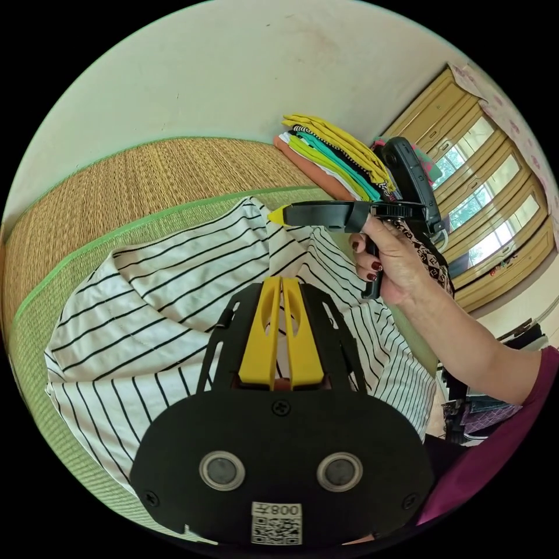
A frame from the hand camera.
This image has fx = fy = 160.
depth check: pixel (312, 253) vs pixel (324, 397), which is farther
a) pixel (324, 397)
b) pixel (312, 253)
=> b
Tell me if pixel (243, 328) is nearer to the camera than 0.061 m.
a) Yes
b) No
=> b
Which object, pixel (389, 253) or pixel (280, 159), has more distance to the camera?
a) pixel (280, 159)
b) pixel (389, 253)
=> a
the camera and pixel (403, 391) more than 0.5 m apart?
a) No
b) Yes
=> a
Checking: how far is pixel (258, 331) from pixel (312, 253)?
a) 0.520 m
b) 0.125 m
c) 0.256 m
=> c
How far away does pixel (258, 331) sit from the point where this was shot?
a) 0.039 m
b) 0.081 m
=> b
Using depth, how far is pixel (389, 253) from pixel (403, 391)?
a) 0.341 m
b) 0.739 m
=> a
